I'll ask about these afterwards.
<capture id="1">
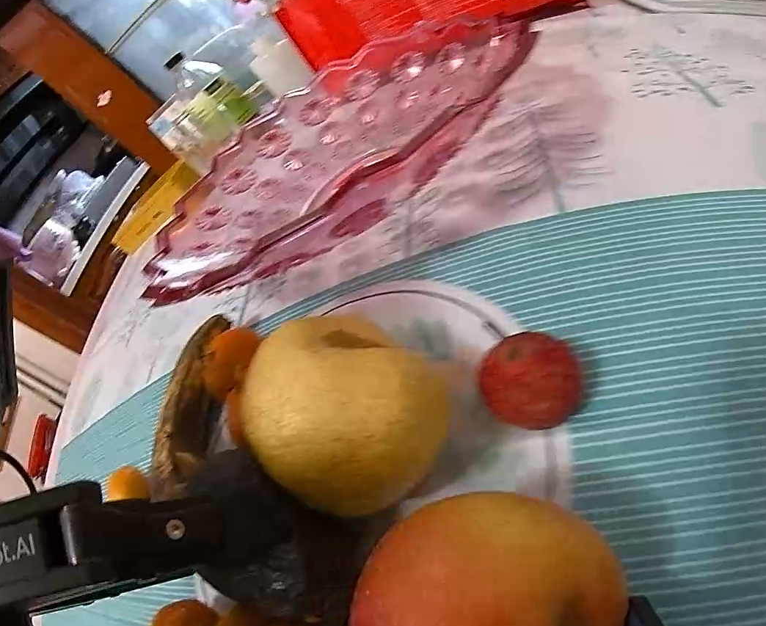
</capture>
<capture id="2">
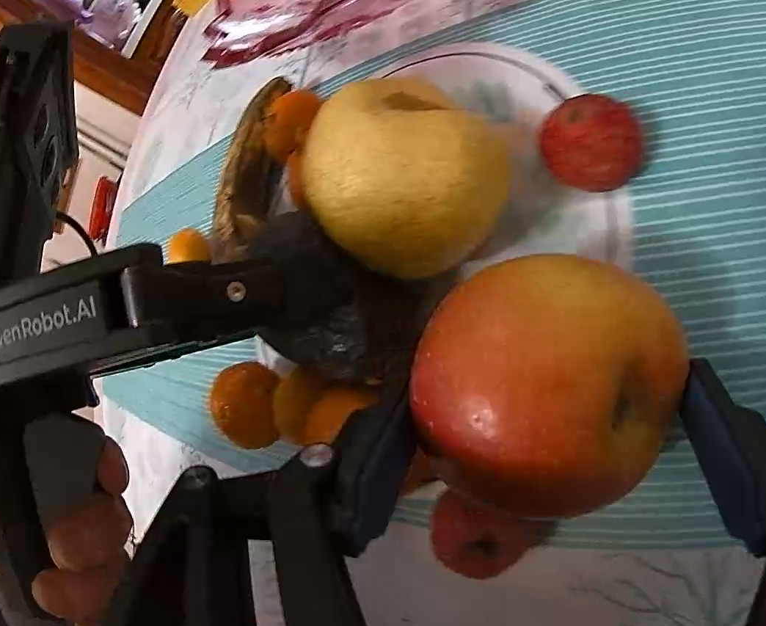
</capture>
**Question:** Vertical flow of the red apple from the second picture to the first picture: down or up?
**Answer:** Down.

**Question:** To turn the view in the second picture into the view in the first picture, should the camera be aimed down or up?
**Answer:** Up.

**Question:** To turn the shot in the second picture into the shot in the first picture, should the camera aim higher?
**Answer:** Yes.

